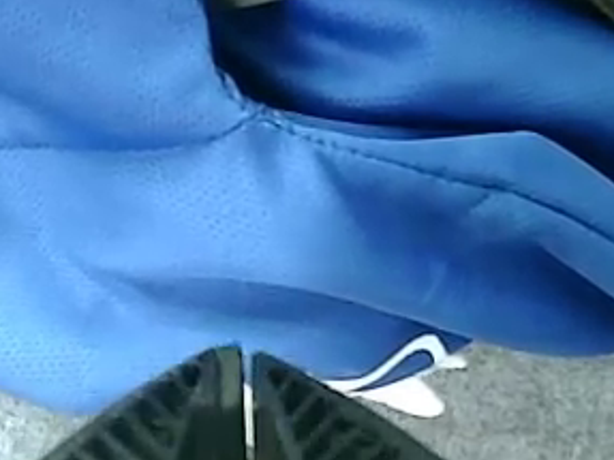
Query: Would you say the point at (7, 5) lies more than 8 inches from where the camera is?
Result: no
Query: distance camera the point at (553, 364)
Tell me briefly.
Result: 10 inches or so.
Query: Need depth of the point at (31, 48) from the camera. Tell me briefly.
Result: The point at (31, 48) sits about 6 inches away.
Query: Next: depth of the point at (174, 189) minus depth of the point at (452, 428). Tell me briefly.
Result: About -4 inches.
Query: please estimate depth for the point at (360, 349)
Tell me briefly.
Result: The point at (360, 349) sits about 7 inches away.
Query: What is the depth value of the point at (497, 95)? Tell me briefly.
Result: 6 inches.
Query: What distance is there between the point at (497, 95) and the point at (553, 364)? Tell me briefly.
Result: ~4 inches
